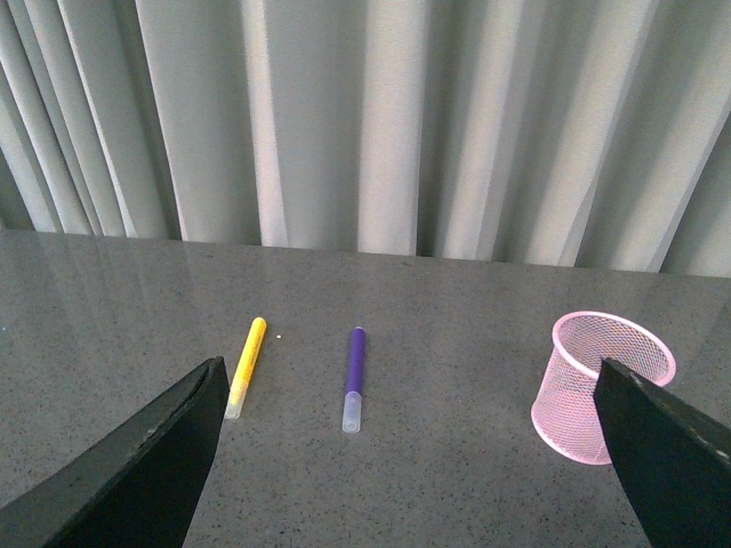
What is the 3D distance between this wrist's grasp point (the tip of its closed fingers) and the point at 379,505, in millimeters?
280

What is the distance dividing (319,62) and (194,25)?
0.150m

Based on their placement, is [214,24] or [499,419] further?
[214,24]

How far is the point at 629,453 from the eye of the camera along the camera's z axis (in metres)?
0.088

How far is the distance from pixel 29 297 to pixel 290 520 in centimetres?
44.8

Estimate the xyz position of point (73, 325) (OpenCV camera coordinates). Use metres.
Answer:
(-0.327, 0.050, 0.506)

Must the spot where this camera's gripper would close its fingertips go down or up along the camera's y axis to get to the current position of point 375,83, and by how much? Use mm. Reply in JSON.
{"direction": "up", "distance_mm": 261}

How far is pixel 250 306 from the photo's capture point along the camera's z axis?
1.810 feet

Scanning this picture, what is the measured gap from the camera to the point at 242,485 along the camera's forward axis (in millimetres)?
348

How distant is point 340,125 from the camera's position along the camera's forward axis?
607 millimetres

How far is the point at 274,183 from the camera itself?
623 millimetres

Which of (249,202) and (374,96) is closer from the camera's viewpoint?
(374,96)

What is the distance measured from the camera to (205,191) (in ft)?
2.117

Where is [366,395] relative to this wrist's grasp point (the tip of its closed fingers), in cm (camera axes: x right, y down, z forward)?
(-0.9, 8.8, 33.3)

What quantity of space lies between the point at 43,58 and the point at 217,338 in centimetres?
39.1

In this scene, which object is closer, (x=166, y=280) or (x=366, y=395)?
(x=366, y=395)

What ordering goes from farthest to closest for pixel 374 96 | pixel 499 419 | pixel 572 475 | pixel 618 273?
pixel 618 273 → pixel 374 96 → pixel 499 419 → pixel 572 475

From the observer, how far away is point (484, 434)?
401mm

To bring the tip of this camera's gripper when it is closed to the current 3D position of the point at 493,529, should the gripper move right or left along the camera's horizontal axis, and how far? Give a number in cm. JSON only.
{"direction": "right", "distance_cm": 8.4}

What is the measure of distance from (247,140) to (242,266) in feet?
0.577

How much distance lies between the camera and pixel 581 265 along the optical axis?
2.341 feet

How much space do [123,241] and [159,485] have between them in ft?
2.295

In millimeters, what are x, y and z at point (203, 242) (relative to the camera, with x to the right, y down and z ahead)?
(-246, -58, 692)

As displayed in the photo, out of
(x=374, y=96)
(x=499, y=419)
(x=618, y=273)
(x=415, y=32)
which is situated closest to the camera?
(x=499, y=419)

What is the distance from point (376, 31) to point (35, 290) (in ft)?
1.707

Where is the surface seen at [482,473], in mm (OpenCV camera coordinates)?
(95, 156, 367)

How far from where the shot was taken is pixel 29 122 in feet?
1.895
